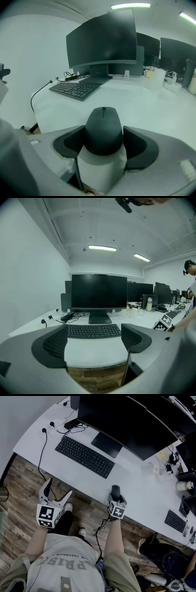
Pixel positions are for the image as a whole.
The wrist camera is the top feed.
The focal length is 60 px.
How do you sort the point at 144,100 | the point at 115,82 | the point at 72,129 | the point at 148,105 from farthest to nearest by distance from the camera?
the point at 115,82 > the point at 144,100 > the point at 148,105 > the point at 72,129

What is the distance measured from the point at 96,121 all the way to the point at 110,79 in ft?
1.206

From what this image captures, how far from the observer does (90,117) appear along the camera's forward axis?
0.368ft

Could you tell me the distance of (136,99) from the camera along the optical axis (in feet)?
0.598

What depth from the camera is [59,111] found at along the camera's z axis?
0.177 m

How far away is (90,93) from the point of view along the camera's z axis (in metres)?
0.228

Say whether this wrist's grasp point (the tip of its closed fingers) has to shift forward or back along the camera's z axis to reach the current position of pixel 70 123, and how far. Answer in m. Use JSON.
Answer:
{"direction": "forward", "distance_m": 0.026}

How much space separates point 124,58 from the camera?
238mm

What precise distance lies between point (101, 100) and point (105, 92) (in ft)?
0.195

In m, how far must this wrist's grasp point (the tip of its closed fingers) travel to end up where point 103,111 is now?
0.028

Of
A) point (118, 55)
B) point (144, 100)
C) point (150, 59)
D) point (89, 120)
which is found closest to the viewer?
point (89, 120)

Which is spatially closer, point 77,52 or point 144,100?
point 144,100

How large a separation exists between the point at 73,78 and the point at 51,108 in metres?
0.475

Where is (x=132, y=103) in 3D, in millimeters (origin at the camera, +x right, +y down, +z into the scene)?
(112, 18, 166)

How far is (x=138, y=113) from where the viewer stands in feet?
0.425

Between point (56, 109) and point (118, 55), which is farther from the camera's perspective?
point (118, 55)

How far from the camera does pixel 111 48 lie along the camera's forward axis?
24.6cm

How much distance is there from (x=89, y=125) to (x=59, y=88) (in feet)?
1.139

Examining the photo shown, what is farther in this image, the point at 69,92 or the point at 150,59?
the point at 150,59

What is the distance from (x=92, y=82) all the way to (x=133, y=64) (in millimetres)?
349

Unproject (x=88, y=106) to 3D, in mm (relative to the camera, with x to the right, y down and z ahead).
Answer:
(-31, 27, 182)

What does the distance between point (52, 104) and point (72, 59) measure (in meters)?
0.407

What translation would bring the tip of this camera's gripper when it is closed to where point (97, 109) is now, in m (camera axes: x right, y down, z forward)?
(-0.004, -0.027, 0.017)

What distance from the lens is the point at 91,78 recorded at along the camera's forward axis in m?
0.439

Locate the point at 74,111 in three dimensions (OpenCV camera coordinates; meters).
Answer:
(-0.074, 0.040, 0.171)

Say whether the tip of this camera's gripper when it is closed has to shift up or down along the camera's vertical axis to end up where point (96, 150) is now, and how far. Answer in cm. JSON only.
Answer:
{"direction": "down", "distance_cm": 3.4}

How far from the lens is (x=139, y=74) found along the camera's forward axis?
1.262 ft
